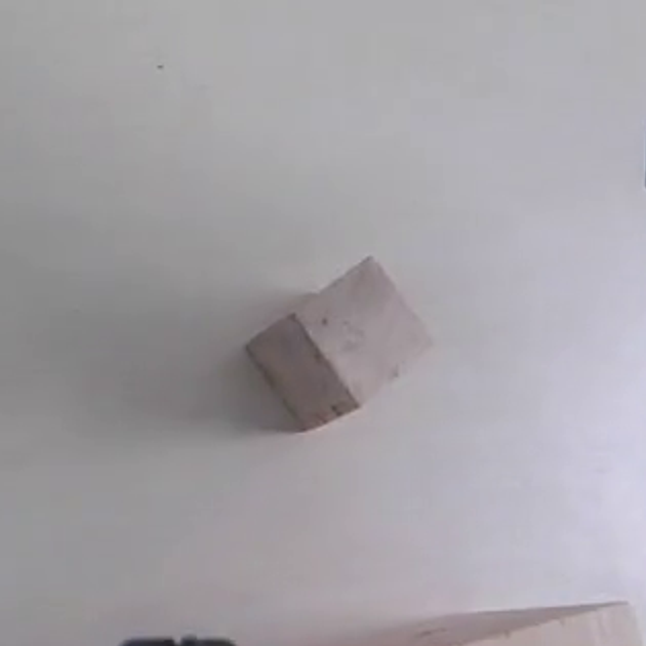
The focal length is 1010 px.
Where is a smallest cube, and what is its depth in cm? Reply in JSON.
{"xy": [351, 337], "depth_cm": 33.4}
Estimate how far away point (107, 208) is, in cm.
35.8
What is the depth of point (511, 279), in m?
0.41
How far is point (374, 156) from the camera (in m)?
0.40
